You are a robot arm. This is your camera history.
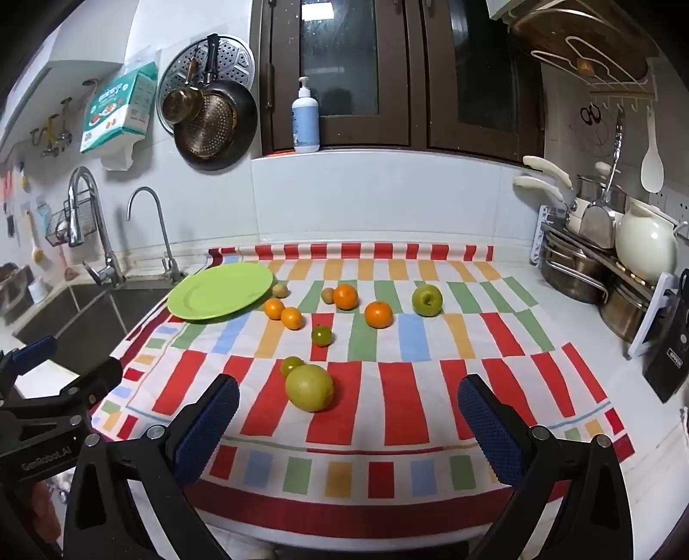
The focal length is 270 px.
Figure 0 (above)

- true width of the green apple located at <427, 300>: 0.05 m
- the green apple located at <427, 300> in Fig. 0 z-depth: 0.40 m
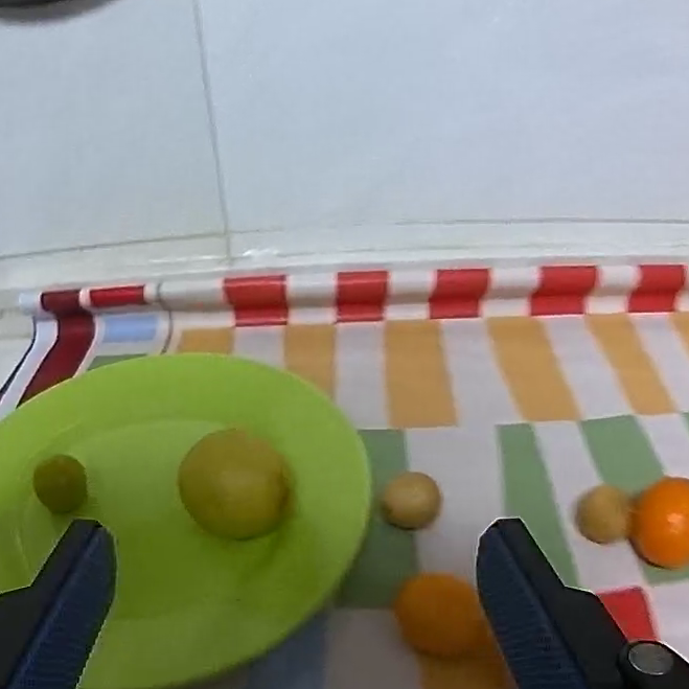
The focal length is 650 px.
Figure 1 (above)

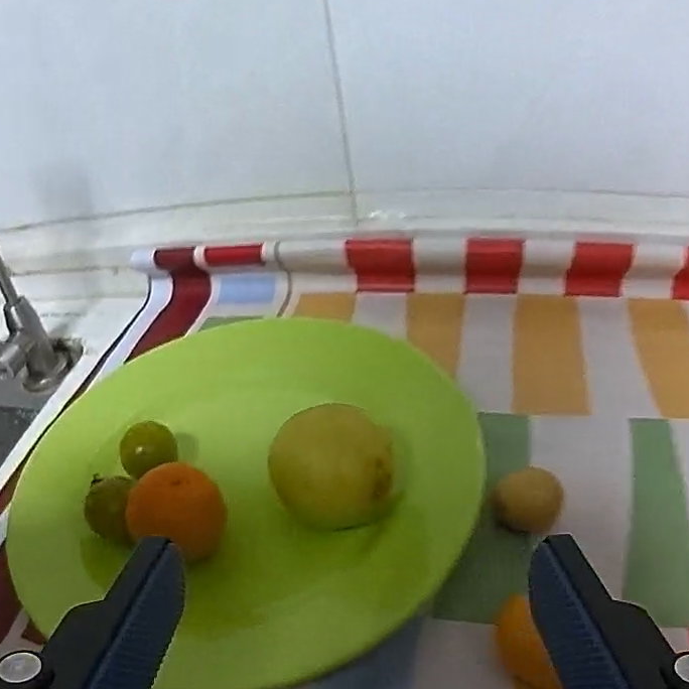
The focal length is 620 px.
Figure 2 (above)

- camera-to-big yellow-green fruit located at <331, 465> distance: 0.23 m
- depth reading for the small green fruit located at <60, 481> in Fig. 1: 0.30 m
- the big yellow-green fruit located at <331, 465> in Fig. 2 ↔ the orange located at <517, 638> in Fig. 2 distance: 0.09 m
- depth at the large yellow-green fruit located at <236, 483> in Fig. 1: 0.27 m
